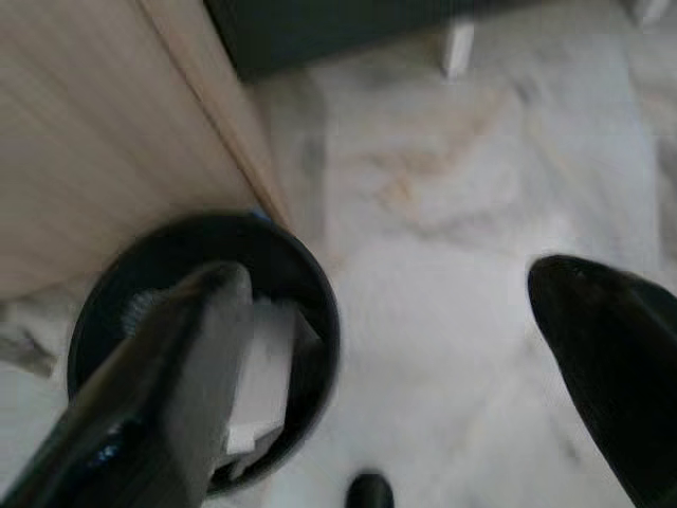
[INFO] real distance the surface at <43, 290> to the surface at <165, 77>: 65 cm
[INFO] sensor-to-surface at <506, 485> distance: 64 cm
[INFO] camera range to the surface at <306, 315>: 63 cm
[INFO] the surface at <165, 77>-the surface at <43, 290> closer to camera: the surface at <165, 77>
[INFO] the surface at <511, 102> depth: 83 cm
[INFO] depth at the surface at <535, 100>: 83 cm
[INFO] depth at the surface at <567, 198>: 77 cm
